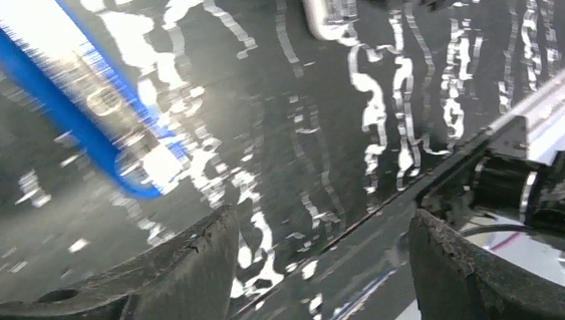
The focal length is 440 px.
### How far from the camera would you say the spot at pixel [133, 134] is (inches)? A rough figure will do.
8 inches from the camera.

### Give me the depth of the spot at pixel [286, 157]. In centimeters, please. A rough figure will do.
Looks like 29 centimeters.

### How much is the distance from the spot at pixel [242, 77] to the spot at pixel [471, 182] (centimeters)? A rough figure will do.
Approximately 27 centimeters.

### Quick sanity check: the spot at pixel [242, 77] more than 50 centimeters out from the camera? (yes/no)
No.

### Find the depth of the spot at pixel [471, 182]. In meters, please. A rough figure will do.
It's roughly 0.42 meters from the lens.

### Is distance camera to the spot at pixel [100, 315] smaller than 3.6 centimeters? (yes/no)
No.

